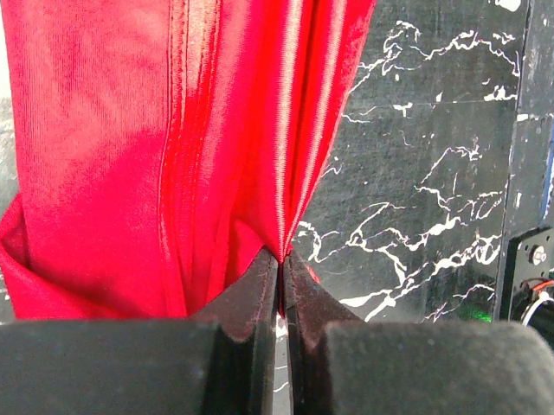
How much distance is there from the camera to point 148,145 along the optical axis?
0.512ft

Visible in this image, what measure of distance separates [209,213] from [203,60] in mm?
64

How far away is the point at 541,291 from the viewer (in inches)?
14.68

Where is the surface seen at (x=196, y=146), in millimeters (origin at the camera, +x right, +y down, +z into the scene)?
(-34, -26, 162)

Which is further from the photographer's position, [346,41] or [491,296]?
[491,296]

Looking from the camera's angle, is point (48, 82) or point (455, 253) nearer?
point (48, 82)

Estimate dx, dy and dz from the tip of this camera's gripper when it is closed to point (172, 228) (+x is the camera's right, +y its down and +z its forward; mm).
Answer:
(-47, -10, 15)

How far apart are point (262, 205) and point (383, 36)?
0.15 meters

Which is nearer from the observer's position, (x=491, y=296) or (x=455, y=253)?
(x=455, y=253)

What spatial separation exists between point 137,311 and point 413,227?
0.19m

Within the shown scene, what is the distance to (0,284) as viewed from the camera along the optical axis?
0.15 m

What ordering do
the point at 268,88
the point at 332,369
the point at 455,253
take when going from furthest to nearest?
1. the point at 455,253
2. the point at 268,88
3. the point at 332,369

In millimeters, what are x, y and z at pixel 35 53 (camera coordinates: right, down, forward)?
(-87, -56, 136)

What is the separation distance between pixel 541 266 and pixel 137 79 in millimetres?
417

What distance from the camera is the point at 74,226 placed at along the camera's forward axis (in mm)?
150

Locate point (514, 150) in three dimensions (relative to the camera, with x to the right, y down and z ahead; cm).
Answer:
(20.3, -4.8, 31.2)

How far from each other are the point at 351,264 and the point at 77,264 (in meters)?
0.16

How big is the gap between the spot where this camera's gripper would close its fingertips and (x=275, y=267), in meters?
0.03

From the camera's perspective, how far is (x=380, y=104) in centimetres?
22.8

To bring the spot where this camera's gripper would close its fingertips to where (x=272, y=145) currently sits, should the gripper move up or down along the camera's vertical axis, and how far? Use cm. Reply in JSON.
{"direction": "up", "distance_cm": 4.1}

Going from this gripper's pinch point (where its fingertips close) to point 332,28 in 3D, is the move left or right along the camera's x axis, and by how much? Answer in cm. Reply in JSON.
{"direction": "right", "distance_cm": 1.9}

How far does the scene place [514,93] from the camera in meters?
0.30

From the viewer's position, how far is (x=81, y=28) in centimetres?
14.0

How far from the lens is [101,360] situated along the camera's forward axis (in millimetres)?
32

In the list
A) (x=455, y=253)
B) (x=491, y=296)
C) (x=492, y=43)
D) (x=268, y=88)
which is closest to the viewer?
(x=268, y=88)

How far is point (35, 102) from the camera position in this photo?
0.454ft

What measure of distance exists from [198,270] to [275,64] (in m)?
0.09
